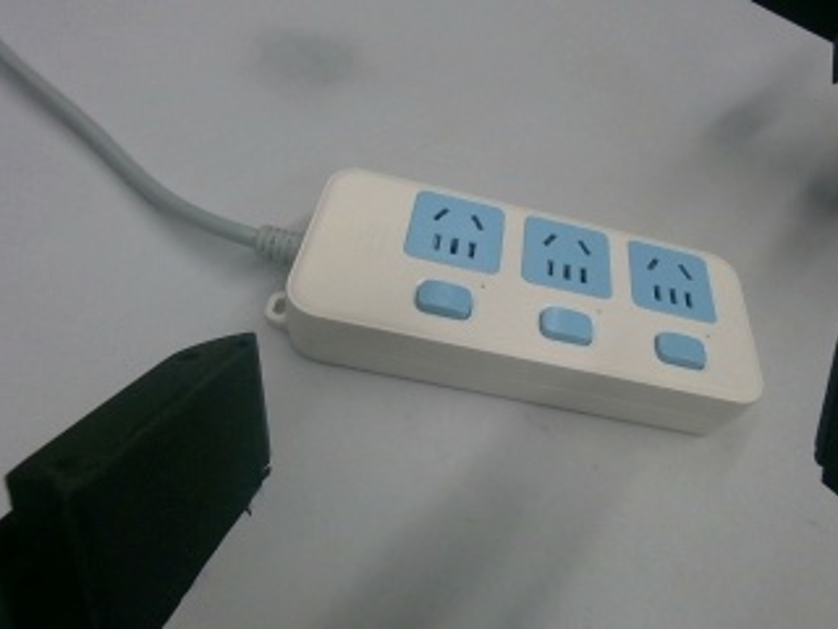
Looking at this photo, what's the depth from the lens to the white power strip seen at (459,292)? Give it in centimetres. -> 18.9 cm
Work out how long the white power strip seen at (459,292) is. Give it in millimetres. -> 164 mm
